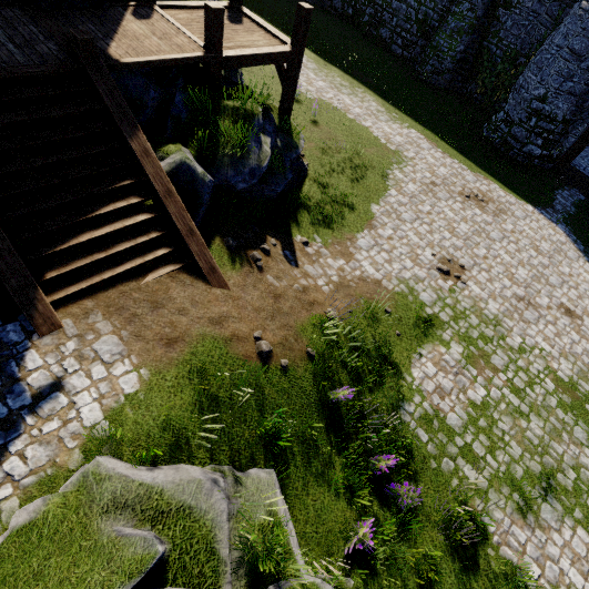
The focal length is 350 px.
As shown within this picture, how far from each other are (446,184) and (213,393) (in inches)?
557

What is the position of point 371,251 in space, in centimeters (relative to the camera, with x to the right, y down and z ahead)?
(263, -147, 1201)

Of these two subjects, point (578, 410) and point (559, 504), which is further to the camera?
point (578, 410)

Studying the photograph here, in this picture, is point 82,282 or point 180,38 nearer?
point 82,282

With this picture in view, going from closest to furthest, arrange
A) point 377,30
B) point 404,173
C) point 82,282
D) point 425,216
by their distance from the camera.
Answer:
1. point 82,282
2. point 425,216
3. point 404,173
4. point 377,30

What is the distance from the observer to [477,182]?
16.6m

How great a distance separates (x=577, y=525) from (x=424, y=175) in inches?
523

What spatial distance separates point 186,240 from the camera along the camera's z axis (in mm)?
7588

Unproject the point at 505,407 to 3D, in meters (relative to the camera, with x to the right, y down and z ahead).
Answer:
(5.78, 3.10, 9.46)

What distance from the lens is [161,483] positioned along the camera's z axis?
4.96 meters

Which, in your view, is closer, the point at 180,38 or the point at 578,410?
the point at 180,38

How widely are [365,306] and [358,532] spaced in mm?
5723

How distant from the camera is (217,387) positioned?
659cm

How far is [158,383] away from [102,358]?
0.99 m

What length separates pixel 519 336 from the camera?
1116cm

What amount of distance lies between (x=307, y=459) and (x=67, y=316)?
524 cm

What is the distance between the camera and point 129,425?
5535 mm

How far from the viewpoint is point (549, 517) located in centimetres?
794

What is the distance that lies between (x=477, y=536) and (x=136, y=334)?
822 cm

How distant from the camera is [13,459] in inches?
196

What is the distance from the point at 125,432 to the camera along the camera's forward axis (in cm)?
547

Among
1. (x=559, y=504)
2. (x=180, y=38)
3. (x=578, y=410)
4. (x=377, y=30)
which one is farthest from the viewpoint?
(x=377, y=30)

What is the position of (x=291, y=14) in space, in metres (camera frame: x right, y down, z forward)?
(-0.19, -19.70, 25.16)
